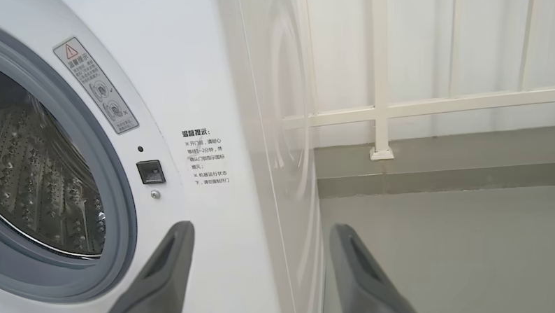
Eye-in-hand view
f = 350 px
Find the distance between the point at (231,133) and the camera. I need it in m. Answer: 0.25 m.
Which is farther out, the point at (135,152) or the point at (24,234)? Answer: The point at (24,234).
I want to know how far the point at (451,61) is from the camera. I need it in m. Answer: 0.98 m.
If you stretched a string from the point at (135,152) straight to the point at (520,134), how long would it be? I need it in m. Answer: 1.21 m.
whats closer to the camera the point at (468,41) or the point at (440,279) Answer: The point at (440,279).
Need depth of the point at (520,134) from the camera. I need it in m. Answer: 1.12 m.
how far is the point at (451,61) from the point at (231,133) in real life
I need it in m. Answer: 0.93 m.
